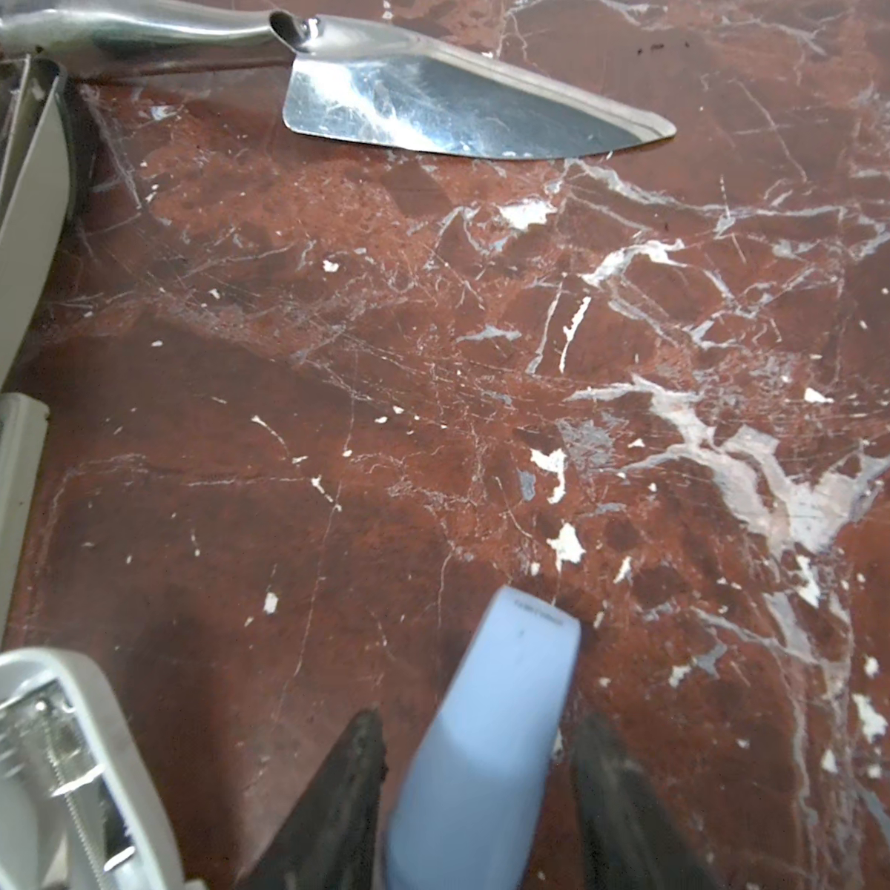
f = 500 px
**left or right for the metal trowel**
Left.

**how far ahead along the gripper direction is the metal trowel**
Roughly 18.1 cm.

**Along the gripper frame's vertical axis, how far is the metal trowel from where the gripper points?**
11.8 cm up.

